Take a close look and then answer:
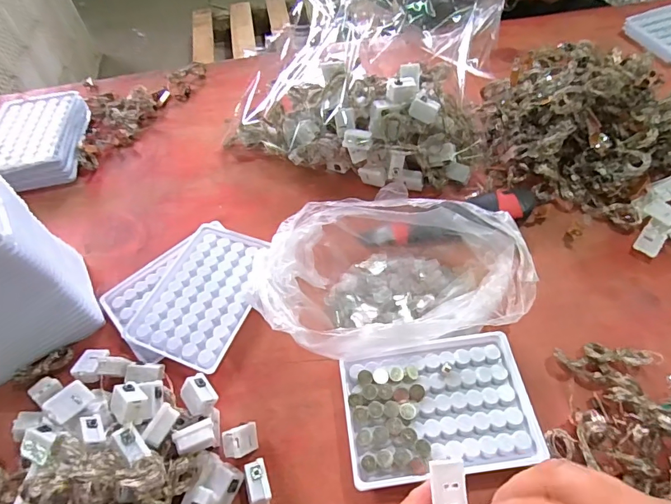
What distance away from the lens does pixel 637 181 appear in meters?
0.418

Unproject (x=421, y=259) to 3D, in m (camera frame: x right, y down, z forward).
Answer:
(0.081, 0.007, 0.406)

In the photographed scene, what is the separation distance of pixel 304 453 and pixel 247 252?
0.607 ft

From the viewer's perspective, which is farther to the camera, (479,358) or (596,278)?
(596,278)

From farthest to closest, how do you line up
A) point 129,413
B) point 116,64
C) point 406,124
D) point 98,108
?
point 116,64 > point 98,108 > point 406,124 > point 129,413

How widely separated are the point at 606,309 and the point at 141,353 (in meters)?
0.396

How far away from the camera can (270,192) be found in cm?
47.5

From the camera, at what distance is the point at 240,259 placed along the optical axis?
16.18 inches

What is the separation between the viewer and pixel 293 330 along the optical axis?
311mm

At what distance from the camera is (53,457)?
0.278m

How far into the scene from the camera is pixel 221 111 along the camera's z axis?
567mm

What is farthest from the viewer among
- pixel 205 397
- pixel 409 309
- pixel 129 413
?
pixel 409 309

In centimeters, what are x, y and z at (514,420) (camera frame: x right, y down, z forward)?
(12.6, 11.8, 30.4)

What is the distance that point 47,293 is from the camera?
0.350 m

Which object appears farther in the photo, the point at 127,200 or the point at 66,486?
the point at 127,200

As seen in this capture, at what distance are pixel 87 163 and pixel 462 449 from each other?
0.499 metres

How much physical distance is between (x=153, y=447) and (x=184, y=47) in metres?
1.795

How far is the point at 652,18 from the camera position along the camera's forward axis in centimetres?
57.1

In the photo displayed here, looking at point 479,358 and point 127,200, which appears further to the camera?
point 127,200

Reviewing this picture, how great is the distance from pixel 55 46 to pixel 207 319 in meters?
1.362

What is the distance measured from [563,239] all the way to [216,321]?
327mm

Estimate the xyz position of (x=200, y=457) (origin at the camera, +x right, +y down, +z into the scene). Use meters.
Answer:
(-0.093, 0.141, 0.302)

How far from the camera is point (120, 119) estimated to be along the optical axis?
552mm
